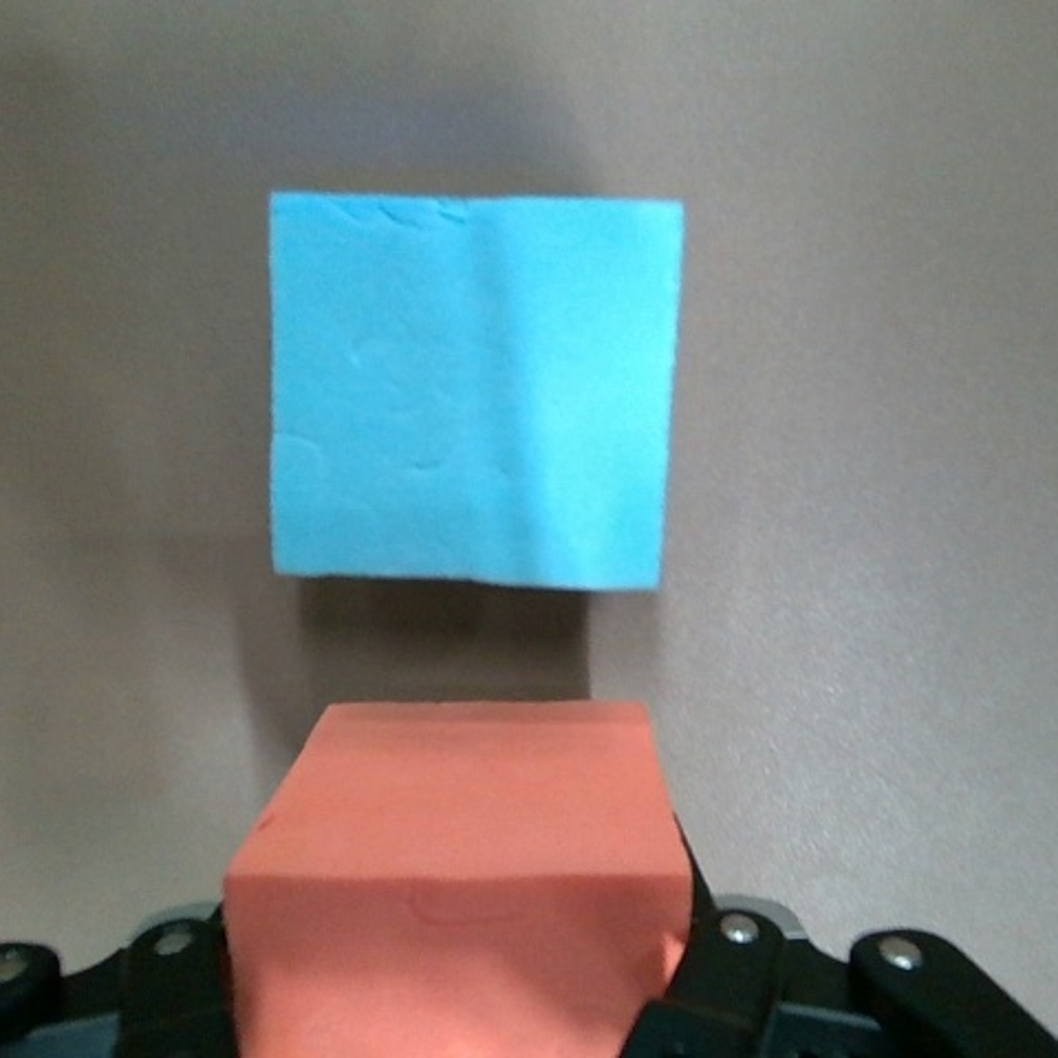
[request] From this photo, how wide is the light blue block at column 474, row 386? Use cm. Answer in JSON.
[reply] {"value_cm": 6.1}
[request] How far does the light blue block at column 474, row 386 sit from the orange block at column 457, row 884? Use cm. Answer in JSON.
[reply] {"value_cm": 7.0}
[request] What depth does the camera see the light blue block at column 474, row 386 at? Use cm. Answer in JSON.
[reply] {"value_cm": 12.9}
